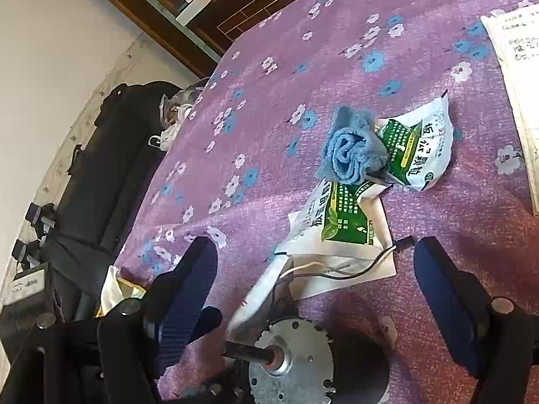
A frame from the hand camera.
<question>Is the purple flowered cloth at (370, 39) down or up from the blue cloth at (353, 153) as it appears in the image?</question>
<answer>up</answer>
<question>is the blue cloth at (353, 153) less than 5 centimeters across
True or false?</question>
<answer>true</answer>
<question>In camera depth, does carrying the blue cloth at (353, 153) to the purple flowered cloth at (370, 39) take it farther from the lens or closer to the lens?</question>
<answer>farther</answer>
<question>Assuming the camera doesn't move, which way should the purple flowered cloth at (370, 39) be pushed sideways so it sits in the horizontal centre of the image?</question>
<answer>left</answer>
